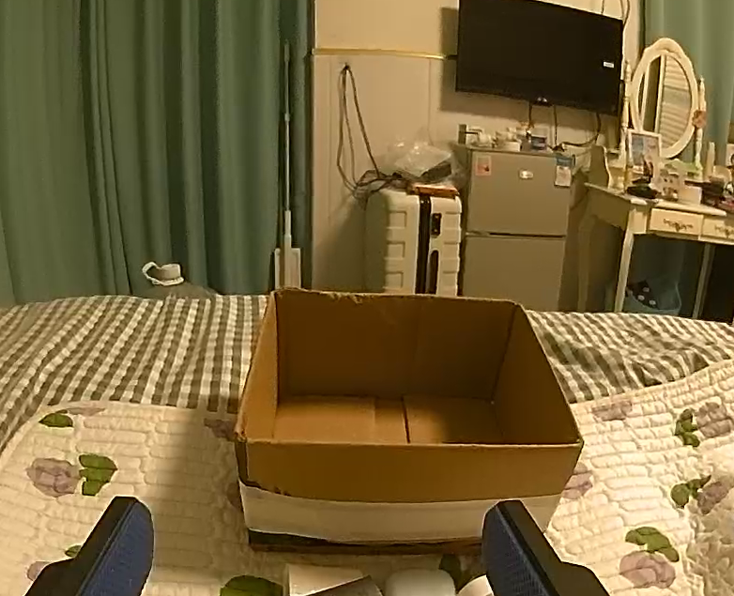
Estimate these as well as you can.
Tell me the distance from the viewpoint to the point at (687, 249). Approximately 7.7 feet.
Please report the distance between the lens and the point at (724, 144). Around 7.4 feet.
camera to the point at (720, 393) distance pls It's about 1.7 feet away.
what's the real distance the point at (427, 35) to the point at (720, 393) My estimate is 6.5 feet.
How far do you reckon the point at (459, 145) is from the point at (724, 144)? 4.4 feet
